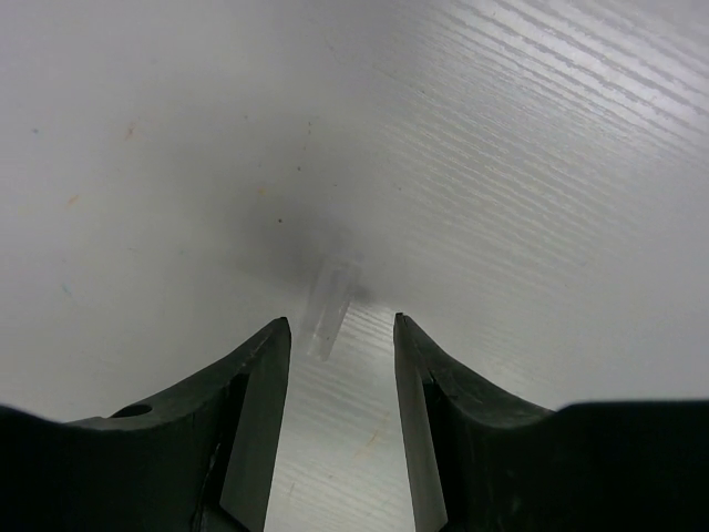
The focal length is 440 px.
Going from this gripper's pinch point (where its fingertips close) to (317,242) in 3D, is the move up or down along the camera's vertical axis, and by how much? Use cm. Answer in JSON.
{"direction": "up", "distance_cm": 2.9}

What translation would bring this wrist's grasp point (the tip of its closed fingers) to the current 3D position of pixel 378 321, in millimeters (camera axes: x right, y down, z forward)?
(14, 2, 26)

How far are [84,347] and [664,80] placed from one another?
0.800 feet

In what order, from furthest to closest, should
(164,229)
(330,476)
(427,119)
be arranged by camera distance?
(330,476) → (164,229) → (427,119)

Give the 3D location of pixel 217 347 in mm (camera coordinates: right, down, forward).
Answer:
(-59, 33, 185)

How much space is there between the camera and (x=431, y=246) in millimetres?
163

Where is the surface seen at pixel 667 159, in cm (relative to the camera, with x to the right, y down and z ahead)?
(10.5, -3.7, 14.6)

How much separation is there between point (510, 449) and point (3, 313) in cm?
22.4

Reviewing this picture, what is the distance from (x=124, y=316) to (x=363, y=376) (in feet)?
0.342

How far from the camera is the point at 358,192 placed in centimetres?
15.9

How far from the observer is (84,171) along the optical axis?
0.164 meters

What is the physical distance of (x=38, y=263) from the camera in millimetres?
179

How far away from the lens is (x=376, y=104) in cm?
14.8

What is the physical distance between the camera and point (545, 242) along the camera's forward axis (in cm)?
15.9

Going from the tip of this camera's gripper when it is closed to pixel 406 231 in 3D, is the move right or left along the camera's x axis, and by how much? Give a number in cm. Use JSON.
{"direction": "right", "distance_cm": 2.3}

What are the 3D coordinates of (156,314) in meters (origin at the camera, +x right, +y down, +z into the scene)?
(-0.084, 0.019, 0.183)

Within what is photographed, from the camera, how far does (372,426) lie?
0.192 m

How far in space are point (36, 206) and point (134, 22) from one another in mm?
82

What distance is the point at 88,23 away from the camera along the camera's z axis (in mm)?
147

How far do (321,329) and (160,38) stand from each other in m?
0.120

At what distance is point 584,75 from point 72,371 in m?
0.237

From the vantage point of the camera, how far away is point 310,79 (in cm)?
14.7

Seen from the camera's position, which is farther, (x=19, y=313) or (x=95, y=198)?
(x=19, y=313)

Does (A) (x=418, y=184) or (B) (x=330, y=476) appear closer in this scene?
(A) (x=418, y=184)

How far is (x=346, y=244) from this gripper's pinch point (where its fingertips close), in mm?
33

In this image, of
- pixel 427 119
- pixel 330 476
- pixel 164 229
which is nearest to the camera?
pixel 427 119

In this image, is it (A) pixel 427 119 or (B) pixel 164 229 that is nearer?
(A) pixel 427 119
